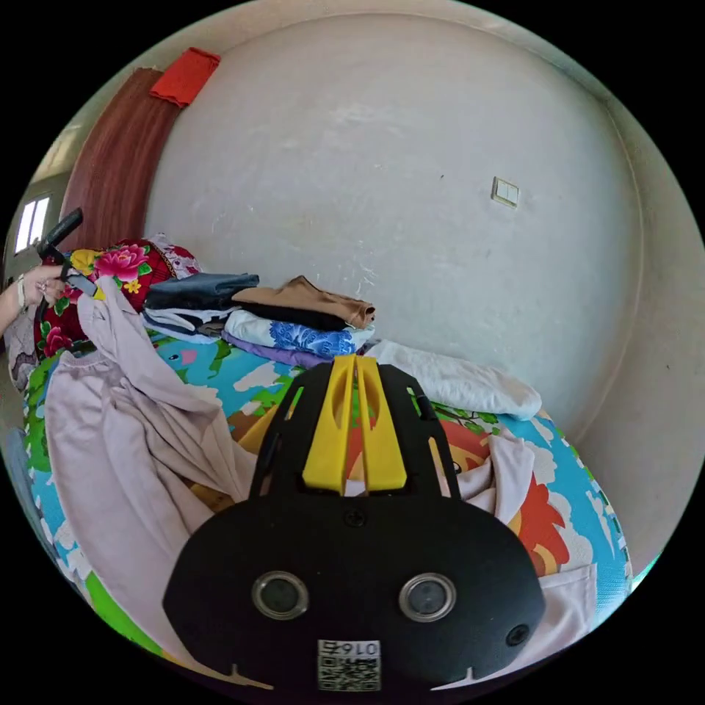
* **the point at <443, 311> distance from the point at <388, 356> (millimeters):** 383
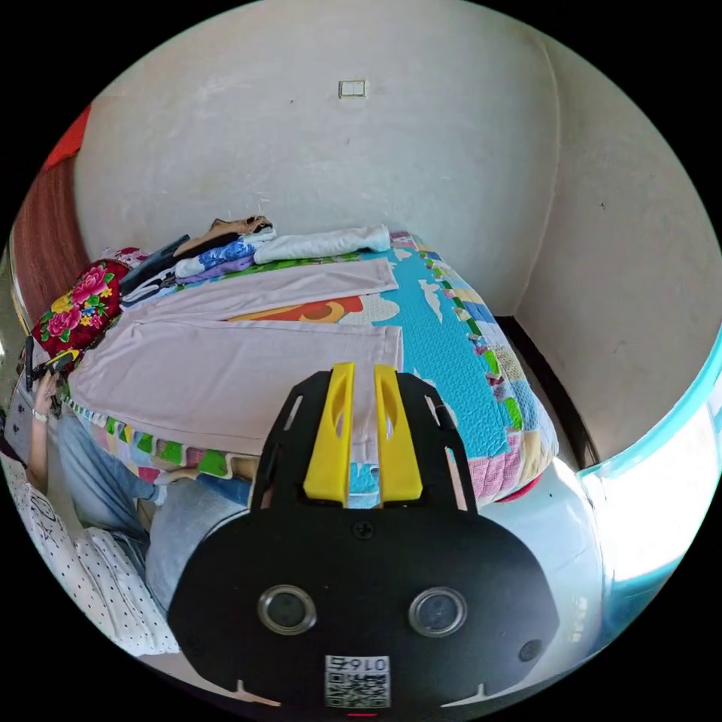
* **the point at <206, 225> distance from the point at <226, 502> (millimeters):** 1390
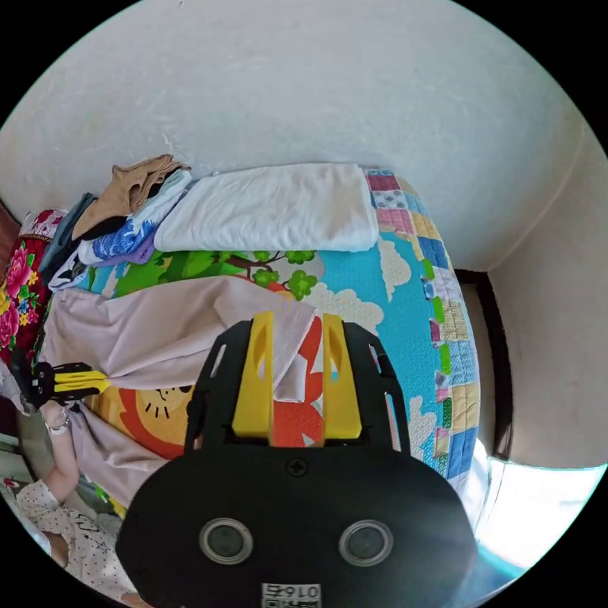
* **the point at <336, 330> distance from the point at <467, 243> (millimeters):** 1227
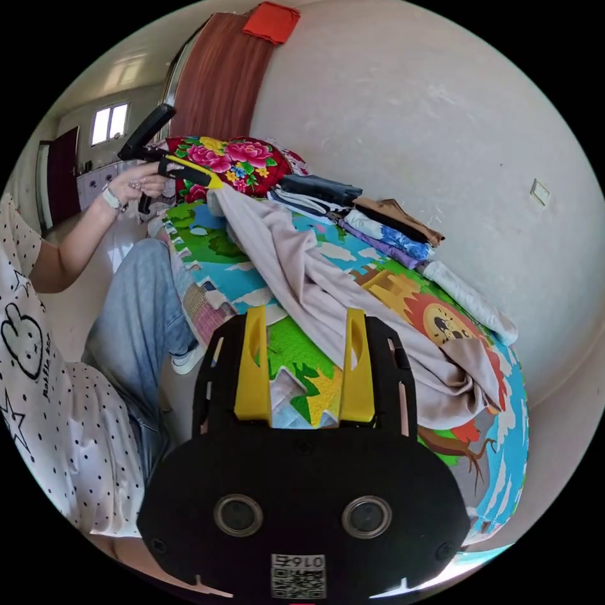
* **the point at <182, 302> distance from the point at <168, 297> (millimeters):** 129
